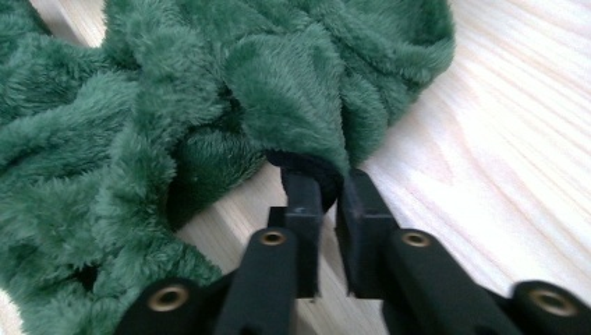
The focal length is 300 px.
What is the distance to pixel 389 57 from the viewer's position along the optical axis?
4.17 inches

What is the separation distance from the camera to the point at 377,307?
0.113 meters

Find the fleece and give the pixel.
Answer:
(173, 105)

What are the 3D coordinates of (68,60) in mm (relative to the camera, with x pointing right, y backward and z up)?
(-93, -124, 44)

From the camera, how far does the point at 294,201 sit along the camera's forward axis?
77 mm

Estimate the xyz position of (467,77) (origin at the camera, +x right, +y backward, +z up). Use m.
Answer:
(0.086, -0.150, 0.045)

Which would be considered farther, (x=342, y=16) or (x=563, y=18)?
(x=563, y=18)

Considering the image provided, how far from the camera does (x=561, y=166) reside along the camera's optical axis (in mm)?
131

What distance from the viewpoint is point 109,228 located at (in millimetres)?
86

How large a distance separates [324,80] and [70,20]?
0.168m

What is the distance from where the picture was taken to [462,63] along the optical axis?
153 millimetres

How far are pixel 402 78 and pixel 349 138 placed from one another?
0.031 m

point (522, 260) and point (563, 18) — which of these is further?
point (563, 18)

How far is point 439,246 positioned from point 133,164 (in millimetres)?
84

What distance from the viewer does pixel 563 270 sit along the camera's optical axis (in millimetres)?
115

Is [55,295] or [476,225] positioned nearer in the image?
[55,295]

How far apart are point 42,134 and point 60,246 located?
0.037 metres

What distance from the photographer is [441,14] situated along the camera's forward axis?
4.58 inches

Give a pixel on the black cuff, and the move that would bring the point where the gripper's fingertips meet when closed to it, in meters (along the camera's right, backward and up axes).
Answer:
(307,164), offset (-0.005, 0.022, 0.008)
